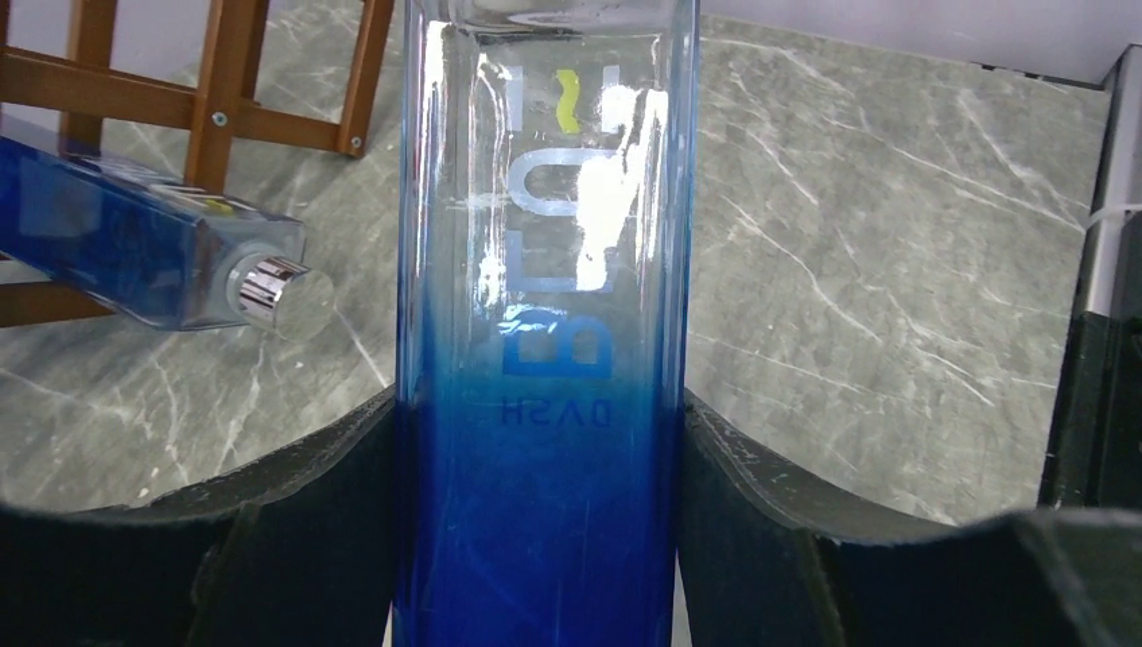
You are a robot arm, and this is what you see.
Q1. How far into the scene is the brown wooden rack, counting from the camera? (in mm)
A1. approximately 271 mm

